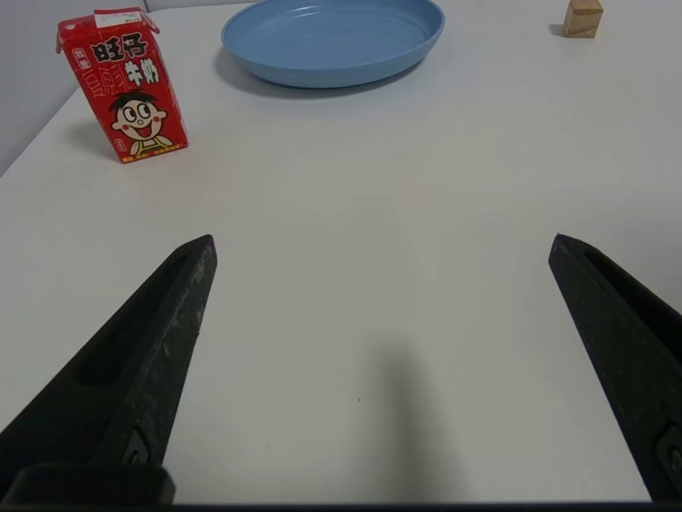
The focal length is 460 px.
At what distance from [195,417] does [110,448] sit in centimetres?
13.1

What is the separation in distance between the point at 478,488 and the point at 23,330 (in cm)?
22.0

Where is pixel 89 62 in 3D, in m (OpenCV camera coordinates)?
(-0.150, -0.115, 0.273)

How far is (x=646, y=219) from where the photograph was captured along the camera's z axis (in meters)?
0.248

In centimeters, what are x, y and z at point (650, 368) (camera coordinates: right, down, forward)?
(5.6, 2.0, 8.2)

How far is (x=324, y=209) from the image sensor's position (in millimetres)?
273

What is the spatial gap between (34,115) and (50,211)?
0.135m

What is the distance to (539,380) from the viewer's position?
0.612 ft

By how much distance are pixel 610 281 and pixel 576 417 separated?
99 millimetres

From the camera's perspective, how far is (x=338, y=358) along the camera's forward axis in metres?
0.201

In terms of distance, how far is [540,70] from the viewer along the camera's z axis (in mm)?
379

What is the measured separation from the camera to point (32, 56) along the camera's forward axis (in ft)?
1.221

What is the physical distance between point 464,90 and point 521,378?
253mm

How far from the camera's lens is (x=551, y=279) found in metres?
0.223

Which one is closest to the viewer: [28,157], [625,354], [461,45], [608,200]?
[625,354]

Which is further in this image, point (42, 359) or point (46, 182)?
point (46, 182)

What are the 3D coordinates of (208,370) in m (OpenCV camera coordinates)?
(-0.058, 0.051, 0.202)

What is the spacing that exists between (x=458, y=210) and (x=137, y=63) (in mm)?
215

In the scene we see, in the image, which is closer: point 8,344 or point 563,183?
point 8,344

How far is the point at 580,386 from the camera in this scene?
0.183 metres

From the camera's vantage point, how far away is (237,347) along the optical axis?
209mm

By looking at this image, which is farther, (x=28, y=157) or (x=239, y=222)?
(x=28, y=157)

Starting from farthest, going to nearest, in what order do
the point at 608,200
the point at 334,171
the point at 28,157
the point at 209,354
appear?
the point at 28,157 → the point at 334,171 → the point at 608,200 → the point at 209,354
